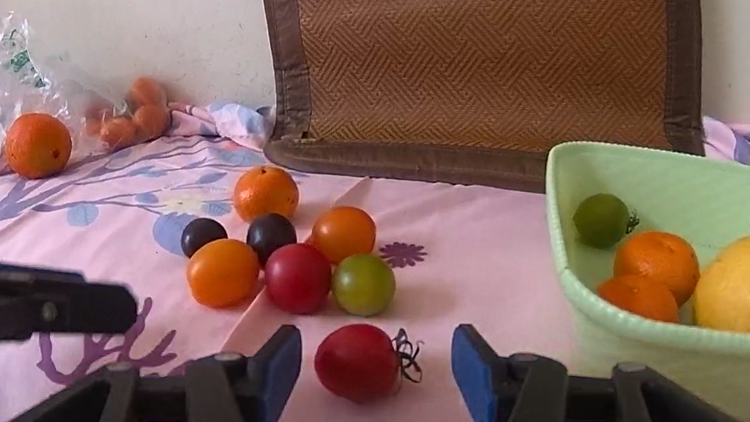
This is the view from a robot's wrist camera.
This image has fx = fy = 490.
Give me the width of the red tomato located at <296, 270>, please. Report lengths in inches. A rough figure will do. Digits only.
1
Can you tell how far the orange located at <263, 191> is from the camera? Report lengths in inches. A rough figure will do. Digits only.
11
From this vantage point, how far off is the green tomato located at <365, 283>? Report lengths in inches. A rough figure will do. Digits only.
8
